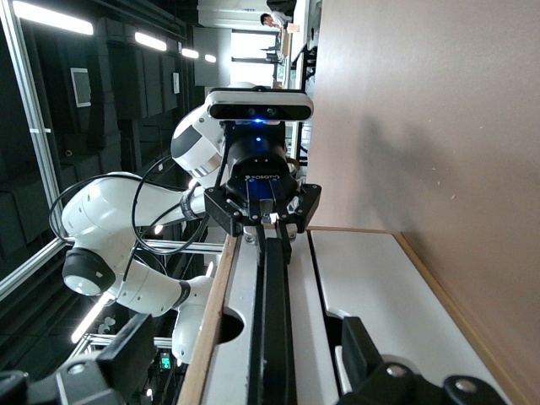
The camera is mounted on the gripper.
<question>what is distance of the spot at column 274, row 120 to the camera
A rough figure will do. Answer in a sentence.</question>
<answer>Judging by eye, the spot at column 274, row 120 is 37 cm from the camera.</answer>
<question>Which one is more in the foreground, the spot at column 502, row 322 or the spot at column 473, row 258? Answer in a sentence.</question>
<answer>Comparing the spot at column 502, row 322 and the spot at column 473, row 258, the smaller distance from the camera belongs to the spot at column 502, row 322.</answer>
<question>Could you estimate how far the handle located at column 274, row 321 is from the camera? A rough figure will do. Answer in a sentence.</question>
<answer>The estimated depth of the handle located at column 274, row 321 from the camera is 20 cm.</answer>
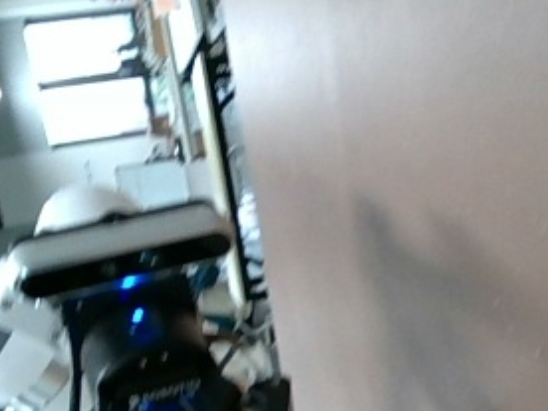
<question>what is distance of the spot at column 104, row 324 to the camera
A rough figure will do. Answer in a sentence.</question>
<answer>Judging by eye, the spot at column 104, row 324 is 43 cm from the camera.</answer>
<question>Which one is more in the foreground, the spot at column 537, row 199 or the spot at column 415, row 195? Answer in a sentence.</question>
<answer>Comparing the spot at column 537, row 199 and the spot at column 415, row 195, the smaller distance from the camera belongs to the spot at column 537, row 199.</answer>
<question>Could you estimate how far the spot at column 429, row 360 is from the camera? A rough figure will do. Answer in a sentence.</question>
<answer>The estimated depth of the spot at column 429, row 360 from the camera is 52 cm.</answer>
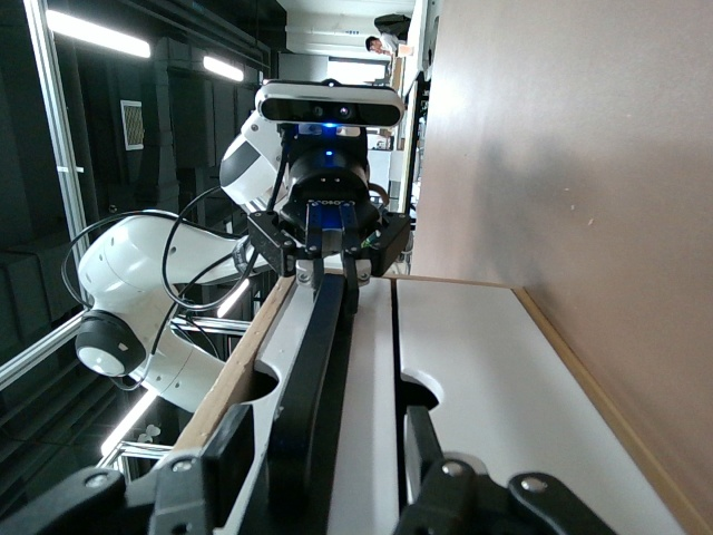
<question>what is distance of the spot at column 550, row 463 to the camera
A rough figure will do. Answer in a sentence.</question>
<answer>Judging by eye, the spot at column 550, row 463 is 18 cm from the camera.</answer>
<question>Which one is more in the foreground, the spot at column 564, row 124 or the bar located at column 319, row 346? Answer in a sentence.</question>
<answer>Comparing the spot at column 564, row 124 and the bar located at column 319, row 346, the smaller distance from the camera belongs to the bar located at column 319, row 346.</answer>
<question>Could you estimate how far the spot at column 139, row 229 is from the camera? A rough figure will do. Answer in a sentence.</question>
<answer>The estimated depth of the spot at column 139, row 229 from the camera is 60 cm.</answer>
